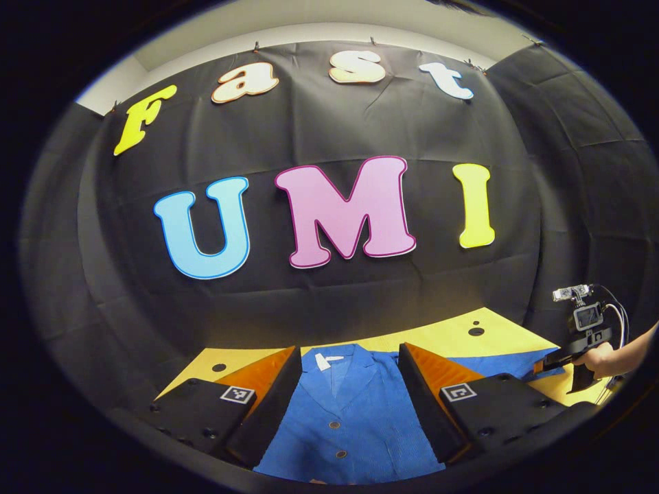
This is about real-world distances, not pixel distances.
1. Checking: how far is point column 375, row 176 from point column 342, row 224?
6.6 inches
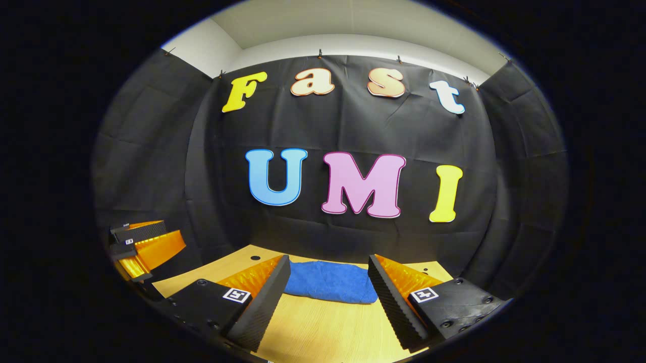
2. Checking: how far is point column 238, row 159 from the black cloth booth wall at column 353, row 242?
30.4 inches
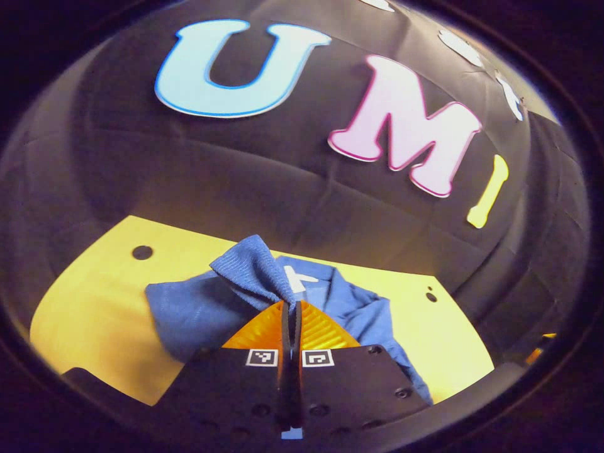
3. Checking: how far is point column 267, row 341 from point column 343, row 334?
1.6 inches
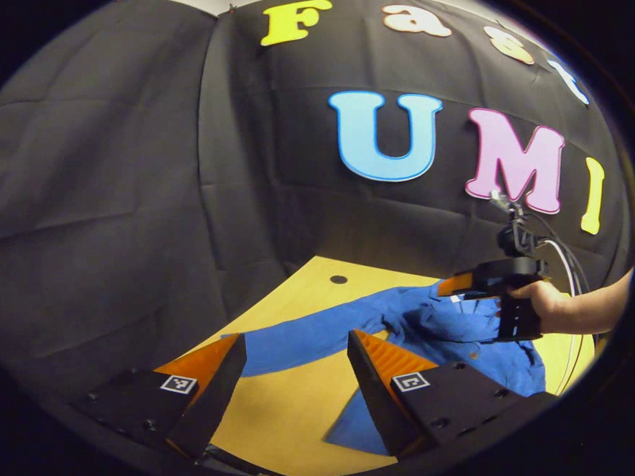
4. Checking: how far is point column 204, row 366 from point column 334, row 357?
11.5 inches
